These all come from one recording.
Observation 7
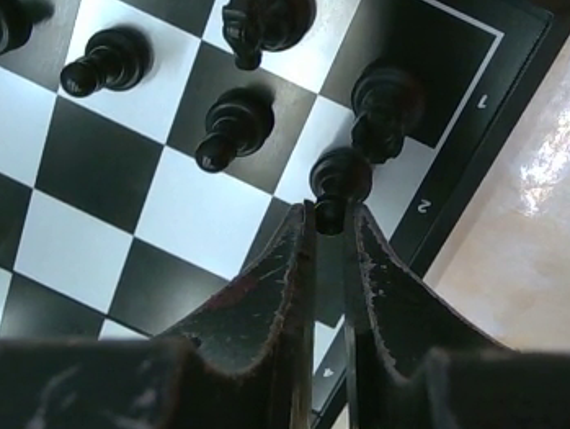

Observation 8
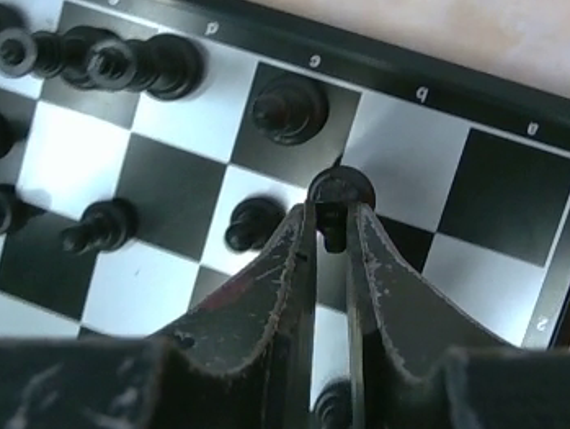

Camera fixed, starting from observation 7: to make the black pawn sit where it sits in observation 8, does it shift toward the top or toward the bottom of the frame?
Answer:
toward the bottom
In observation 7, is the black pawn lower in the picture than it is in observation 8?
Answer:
no
